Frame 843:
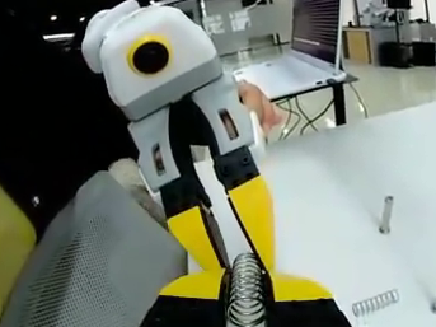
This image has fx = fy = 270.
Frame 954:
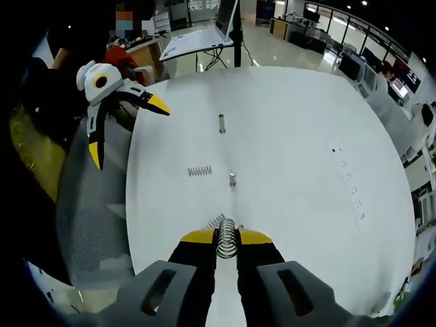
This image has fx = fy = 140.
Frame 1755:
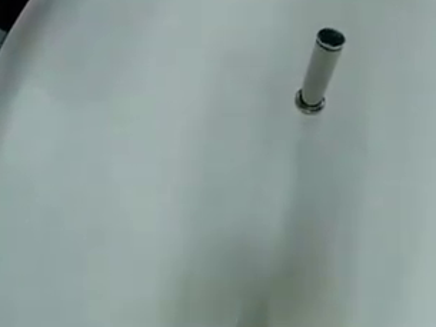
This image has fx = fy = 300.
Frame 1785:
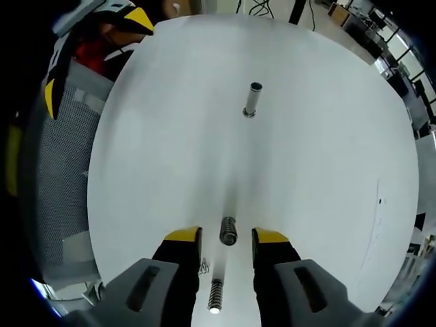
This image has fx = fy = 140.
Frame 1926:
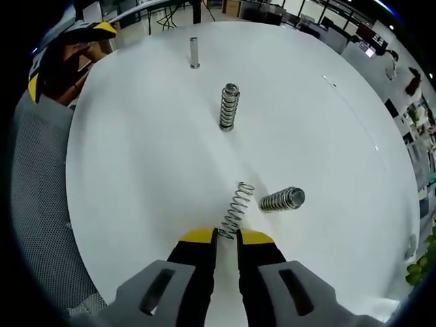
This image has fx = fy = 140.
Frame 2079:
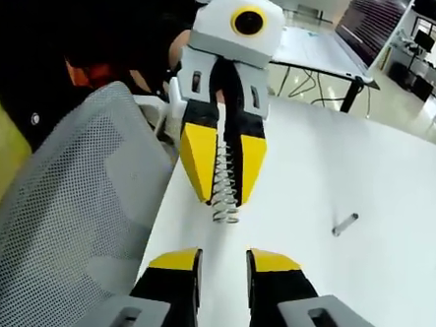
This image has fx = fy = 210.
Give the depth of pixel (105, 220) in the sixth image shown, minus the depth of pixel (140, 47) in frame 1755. 4cm
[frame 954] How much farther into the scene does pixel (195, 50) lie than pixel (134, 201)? approx. 8cm
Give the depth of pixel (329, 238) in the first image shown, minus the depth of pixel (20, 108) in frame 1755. 14cm
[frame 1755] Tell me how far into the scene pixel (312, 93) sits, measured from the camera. approx. 15cm
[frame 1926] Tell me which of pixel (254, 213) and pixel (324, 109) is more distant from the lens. pixel (324, 109)
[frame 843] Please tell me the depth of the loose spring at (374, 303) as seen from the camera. approx. 23cm
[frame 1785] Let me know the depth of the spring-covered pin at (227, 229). approx. 12cm
